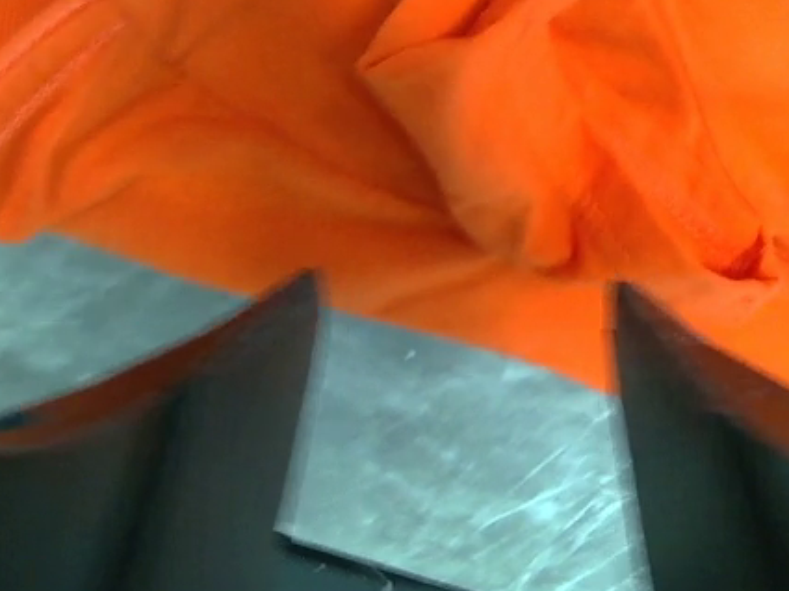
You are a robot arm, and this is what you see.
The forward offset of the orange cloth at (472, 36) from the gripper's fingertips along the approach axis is 4.8 centimetres.
